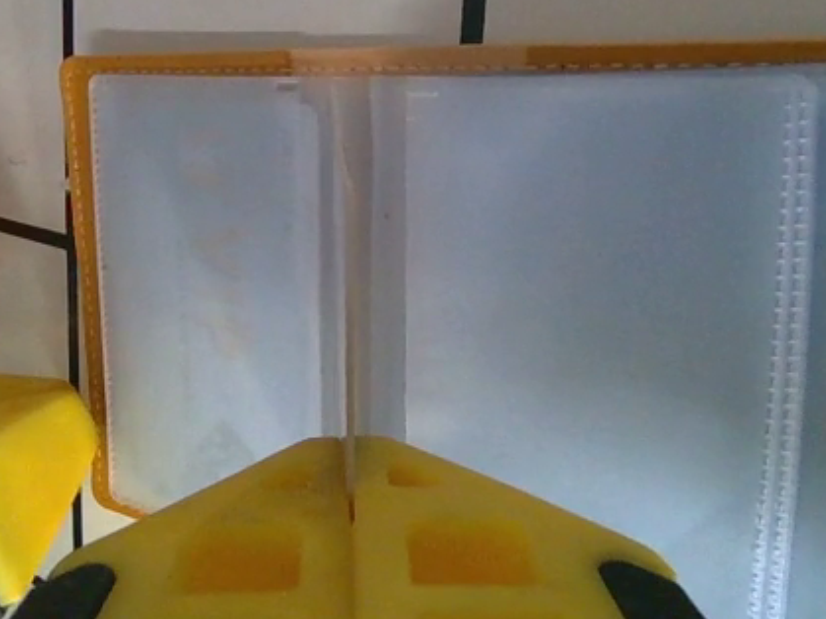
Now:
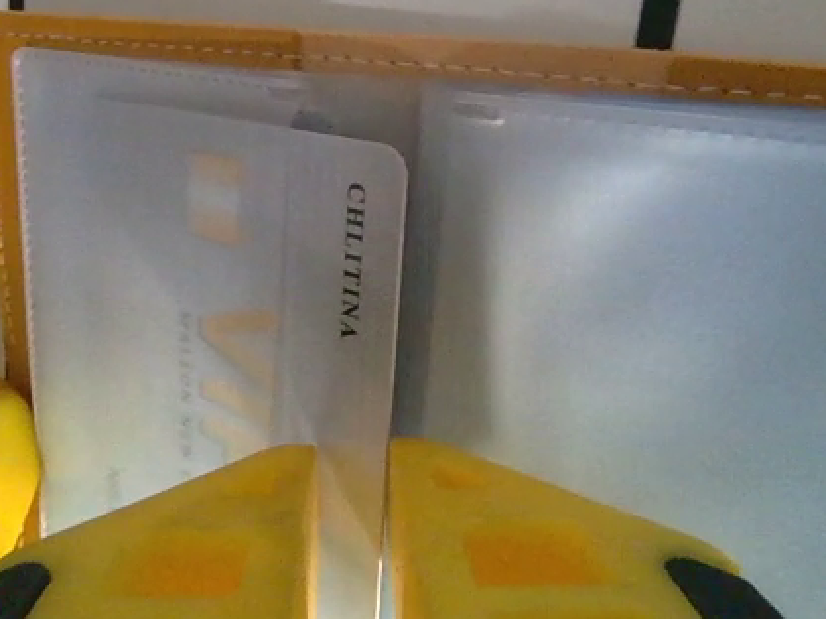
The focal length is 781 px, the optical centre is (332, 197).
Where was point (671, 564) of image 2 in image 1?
on the gripper
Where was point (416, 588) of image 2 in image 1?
on the gripper
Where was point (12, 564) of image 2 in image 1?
on the gripper
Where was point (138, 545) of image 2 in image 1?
on the gripper
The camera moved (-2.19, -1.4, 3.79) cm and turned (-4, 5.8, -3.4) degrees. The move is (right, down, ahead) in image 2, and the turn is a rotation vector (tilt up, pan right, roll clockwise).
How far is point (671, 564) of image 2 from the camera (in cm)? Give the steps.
Same point in image 1: it moves with the camera, so can't triangulate
Depth ≈ 6.2 cm
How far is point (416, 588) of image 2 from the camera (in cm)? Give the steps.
Same point in image 1: it moves with the camera, so can't triangulate
Depth ≈ 6.3 cm
